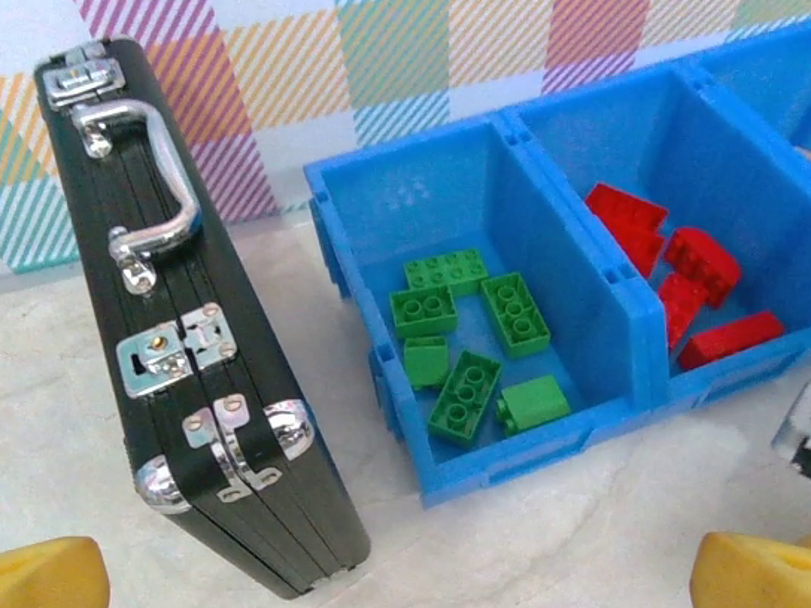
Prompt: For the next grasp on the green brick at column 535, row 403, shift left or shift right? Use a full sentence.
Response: Relative to my fingers, the green brick at column 535, row 403 is on my right.

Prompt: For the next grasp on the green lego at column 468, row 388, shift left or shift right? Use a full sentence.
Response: Relative to my fingers, the green lego at column 468, row 388 is on my right.

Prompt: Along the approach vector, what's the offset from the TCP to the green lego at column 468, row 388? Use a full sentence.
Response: Ignoring sideways offset, the green lego at column 468, row 388 is ahead of the fingertips along the tool axis by 289 millimeters.

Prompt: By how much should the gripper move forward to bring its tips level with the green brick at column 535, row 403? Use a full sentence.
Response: To be level with the green brick at column 535, row 403, the gripper must still advance 265 millimeters.

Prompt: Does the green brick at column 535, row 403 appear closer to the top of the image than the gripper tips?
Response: Yes.

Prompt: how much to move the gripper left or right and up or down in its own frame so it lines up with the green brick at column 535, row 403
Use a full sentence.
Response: It's 95 millimeters to the right and 132 millimeters down in the gripper's frame.

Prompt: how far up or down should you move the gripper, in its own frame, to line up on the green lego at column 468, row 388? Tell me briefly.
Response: The gripper should go 134 millimeters down.

